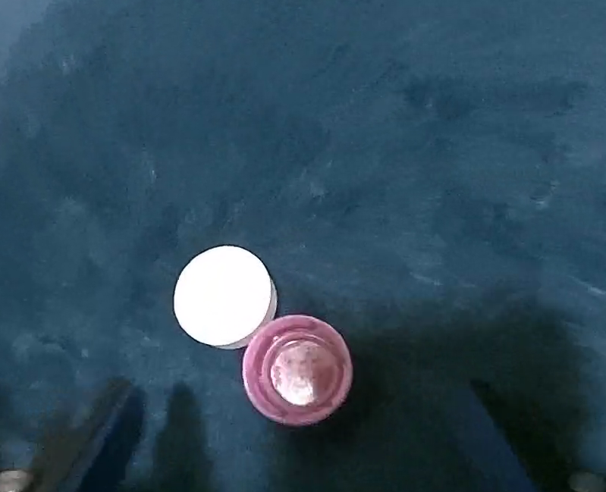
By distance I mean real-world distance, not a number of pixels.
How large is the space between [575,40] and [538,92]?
39 mm

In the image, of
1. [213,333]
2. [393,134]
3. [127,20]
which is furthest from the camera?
[127,20]

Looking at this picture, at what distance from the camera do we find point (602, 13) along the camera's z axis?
160 millimetres

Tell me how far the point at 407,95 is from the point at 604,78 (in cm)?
8.2

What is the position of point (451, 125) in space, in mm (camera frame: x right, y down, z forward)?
(52, -42, 154)

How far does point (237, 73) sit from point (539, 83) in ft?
0.40

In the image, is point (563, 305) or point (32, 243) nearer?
point (563, 305)

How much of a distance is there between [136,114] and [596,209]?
0.18m

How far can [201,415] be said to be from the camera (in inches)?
5.19

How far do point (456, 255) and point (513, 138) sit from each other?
0.161ft

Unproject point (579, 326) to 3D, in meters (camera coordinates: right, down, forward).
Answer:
(0.081, 0.022, 0.118)

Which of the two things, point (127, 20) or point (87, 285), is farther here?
point (127, 20)

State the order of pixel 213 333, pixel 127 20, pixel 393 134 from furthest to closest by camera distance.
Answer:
pixel 127 20, pixel 393 134, pixel 213 333

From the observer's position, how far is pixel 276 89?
0.582ft

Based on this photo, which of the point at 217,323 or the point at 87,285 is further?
the point at 87,285

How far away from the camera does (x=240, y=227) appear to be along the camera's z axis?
156mm

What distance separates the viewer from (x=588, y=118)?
14.2cm

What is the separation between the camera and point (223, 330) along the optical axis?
13.3cm

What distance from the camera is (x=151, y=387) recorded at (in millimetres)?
139

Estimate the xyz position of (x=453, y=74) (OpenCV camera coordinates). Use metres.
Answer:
(0.057, -0.065, 0.162)

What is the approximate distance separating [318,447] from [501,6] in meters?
0.19

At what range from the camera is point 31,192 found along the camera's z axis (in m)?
0.19

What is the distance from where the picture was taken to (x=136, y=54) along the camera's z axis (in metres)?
0.21
